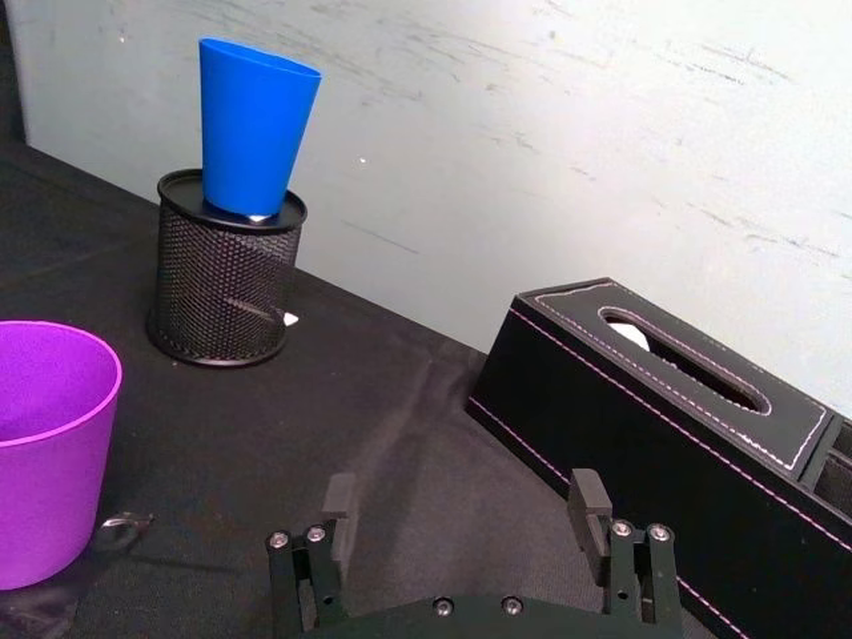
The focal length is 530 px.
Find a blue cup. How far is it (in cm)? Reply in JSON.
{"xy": [258, 93], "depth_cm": 25.9}
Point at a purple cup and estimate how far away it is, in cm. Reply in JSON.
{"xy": [60, 373], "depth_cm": 20.0}
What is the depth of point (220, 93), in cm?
26.1
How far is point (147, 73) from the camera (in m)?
0.766
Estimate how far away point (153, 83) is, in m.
0.769
